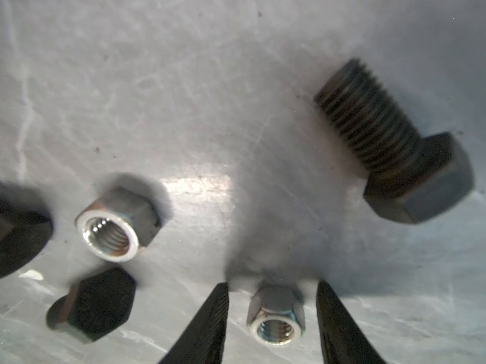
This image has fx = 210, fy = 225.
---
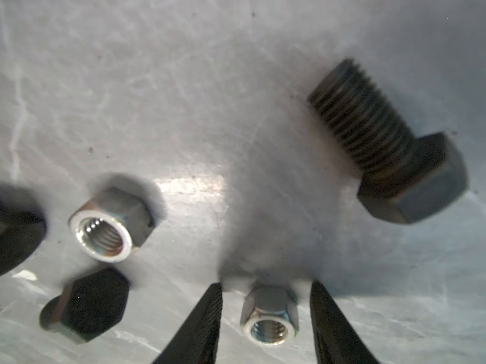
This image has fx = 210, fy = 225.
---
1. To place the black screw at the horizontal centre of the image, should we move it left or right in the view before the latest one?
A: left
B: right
A
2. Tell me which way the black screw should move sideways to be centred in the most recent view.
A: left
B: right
A
